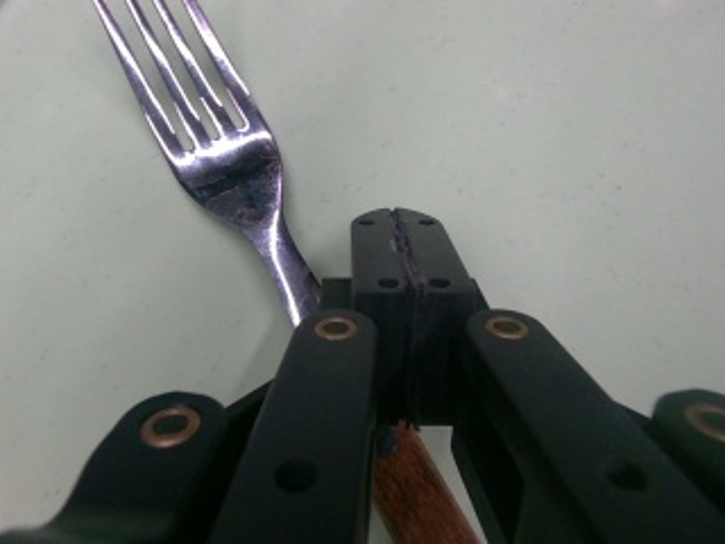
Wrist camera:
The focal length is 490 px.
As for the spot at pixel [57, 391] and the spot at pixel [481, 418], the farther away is the spot at pixel [57, 391].
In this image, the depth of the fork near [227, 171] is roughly five inches.
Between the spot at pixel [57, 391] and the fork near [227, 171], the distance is two inches.
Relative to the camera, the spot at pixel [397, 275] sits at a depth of three inches.
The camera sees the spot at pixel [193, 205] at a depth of four inches.
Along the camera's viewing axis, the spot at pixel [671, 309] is five inches out.
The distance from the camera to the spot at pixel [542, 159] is five inches.
